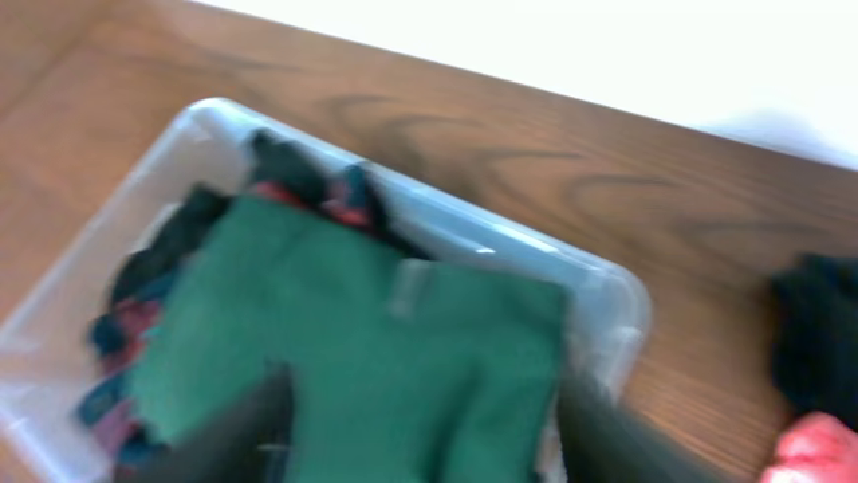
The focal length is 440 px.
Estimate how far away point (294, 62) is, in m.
0.570
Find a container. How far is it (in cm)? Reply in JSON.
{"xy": [48, 373], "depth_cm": 32.9}
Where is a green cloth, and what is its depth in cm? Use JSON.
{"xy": [424, 374], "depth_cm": 24.3}
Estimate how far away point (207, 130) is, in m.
0.380
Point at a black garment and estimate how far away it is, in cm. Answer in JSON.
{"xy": [814, 362], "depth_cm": 30.0}
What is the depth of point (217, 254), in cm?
28.7
